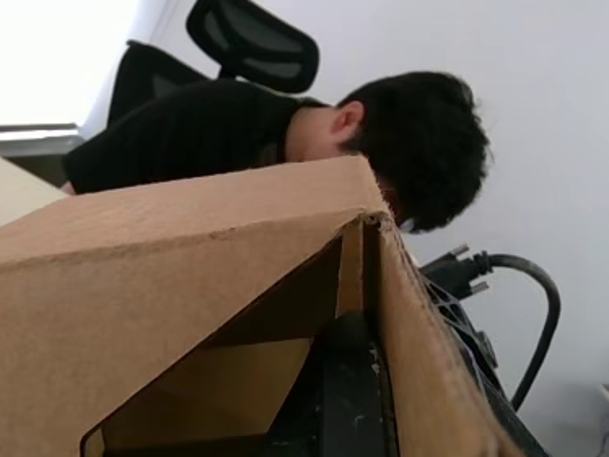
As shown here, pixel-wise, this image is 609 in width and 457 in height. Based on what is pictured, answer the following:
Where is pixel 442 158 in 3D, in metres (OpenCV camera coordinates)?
(0.191, -0.096, 0.893)

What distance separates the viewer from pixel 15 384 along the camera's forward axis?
80mm

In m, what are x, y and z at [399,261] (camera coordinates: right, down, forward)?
(0.011, 0.004, 0.072)

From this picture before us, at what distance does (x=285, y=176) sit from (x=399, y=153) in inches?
31.07

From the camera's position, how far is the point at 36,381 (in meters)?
0.08

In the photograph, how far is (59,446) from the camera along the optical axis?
0.245 ft

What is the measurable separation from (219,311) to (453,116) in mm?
870

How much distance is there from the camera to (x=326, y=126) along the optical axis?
0.95m

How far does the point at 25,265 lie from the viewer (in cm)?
9.0

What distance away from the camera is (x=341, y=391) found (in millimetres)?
68

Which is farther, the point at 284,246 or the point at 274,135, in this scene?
the point at 274,135

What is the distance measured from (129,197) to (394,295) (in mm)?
83

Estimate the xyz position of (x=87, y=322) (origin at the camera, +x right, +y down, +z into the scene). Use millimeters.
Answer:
(-27, 12, 81)

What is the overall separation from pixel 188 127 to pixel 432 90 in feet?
1.23

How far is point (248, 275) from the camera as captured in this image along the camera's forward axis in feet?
0.25

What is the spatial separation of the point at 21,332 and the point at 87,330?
0.01 meters

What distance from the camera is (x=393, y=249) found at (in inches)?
2.94

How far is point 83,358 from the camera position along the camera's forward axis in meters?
0.08

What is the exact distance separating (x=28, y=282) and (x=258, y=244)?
0.03 meters
